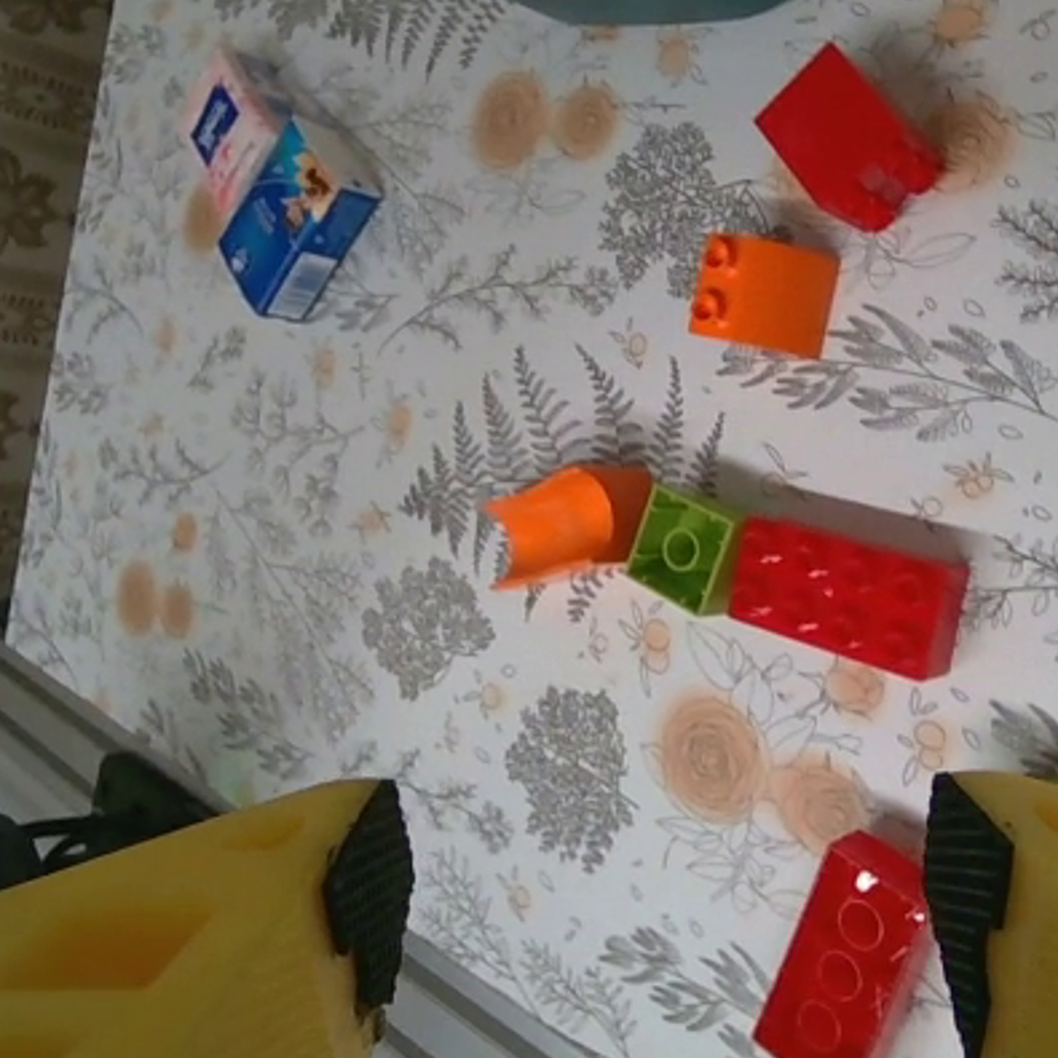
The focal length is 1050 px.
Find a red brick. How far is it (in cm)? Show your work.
Pixel: (842, 976)
Endpoints: (797, 929), (919, 978)
Span in the image = √((919 - 797)² + (978 - 929)²) = 131 px
Real span ≈ 3.4 cm
Depth = focal length · real span / span in the image = 1050 · 3.4 / 131 = 27.3 cm
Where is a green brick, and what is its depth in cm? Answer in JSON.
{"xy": [684, 553], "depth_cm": 32.7}
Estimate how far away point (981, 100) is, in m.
0.301
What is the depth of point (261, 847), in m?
0.075
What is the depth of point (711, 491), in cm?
34.4
